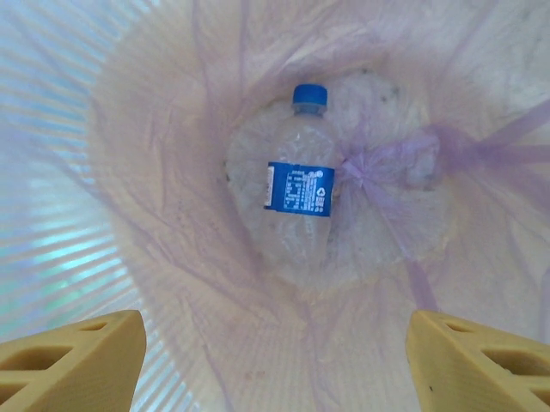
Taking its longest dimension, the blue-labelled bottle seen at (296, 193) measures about 17.8 centimeters.
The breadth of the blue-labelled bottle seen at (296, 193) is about 5.8 centimeters.
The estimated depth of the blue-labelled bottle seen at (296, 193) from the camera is 28.5 centimeters.
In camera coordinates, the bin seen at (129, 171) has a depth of 17.6 centimeters.
